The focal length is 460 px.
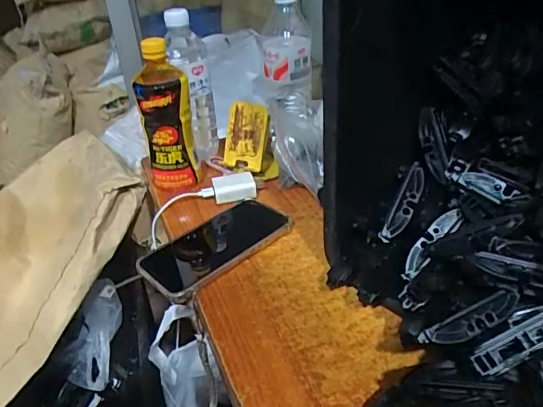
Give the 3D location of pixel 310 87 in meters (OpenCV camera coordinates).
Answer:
(0.057, -0.173, 0.691)

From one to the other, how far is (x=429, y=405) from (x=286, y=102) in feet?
1.663

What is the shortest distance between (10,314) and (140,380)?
0.242 meters

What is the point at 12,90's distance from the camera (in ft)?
4.188

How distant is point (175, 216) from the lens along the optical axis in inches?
23.37

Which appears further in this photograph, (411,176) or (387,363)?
(411,176)

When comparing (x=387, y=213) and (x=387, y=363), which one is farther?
(x=387, y=213)

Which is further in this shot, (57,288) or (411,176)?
(57,288)

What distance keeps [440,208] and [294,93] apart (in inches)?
13.90

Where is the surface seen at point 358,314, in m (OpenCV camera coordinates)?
(0.079, 0.101, 0.423)

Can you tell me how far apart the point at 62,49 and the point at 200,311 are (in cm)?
160.7

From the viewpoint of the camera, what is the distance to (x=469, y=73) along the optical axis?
0.420 meters

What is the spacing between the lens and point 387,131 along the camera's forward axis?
546 millimetres

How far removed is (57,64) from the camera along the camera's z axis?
148.4 cm

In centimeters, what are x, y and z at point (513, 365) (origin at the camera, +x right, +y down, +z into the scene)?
(15.0, 10.1, 29.5)

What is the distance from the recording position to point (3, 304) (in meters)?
0.705

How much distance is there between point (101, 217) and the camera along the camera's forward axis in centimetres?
70.6

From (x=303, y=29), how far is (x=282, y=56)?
0.182 ft

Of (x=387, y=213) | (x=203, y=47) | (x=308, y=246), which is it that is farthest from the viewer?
(x=203, y=47)

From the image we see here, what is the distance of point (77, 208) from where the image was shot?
0.781 metres

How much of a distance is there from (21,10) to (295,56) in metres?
1.509

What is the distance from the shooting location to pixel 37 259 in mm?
750

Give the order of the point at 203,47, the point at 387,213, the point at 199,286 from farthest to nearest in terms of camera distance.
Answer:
the point at 203,47 > the point at 199,286 > the point at 387,213
